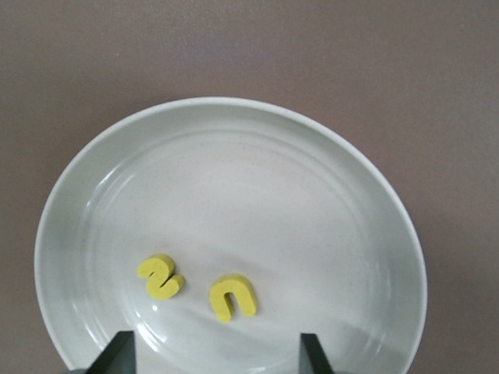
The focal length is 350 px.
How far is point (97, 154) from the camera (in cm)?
16.8
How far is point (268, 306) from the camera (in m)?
0.19
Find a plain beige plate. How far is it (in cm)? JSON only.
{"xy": [314, 191], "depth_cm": 17.3}
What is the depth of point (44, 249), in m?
0.18
